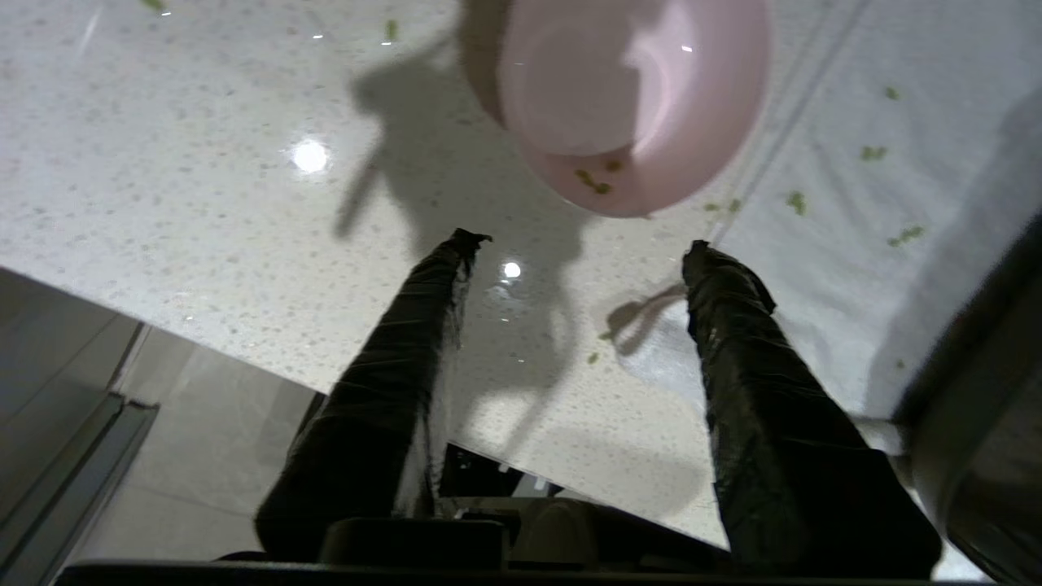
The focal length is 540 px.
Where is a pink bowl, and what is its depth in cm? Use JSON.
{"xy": [635, 74], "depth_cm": 25.0}
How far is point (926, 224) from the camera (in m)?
0.338
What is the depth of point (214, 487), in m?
1.266
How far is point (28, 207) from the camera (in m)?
0.208
